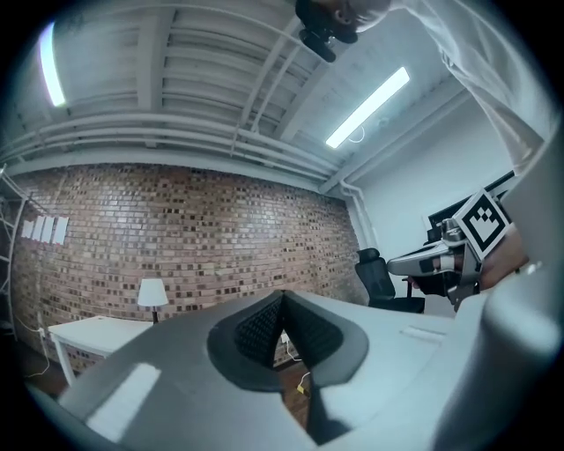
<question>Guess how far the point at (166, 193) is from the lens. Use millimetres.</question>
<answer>1106 millimetres</answer>
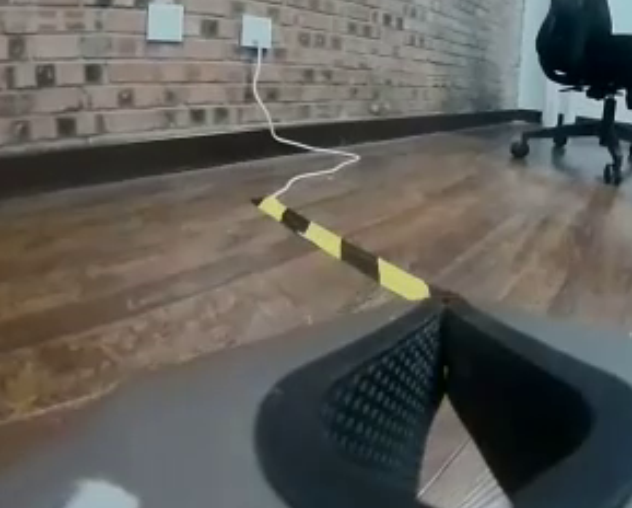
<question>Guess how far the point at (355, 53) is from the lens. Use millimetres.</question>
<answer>990 millimetres</answer>
